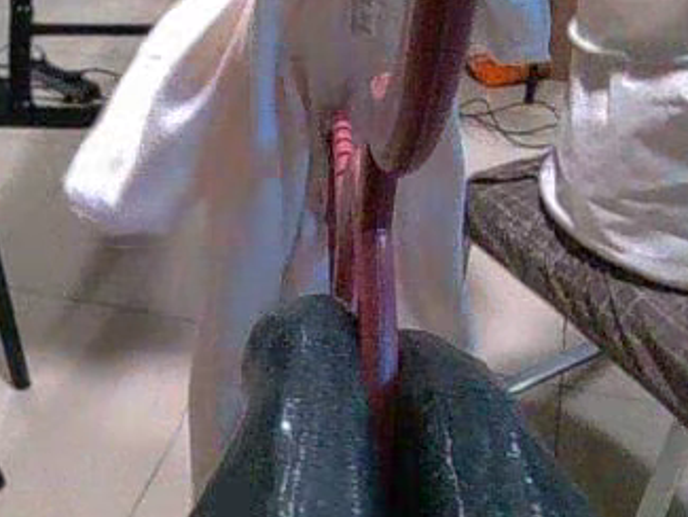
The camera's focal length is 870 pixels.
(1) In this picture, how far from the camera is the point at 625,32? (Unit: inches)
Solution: about 31.8 in
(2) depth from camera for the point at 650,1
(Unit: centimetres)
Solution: about 77.2 cm
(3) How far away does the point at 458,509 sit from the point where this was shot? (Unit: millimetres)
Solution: about 64 mm
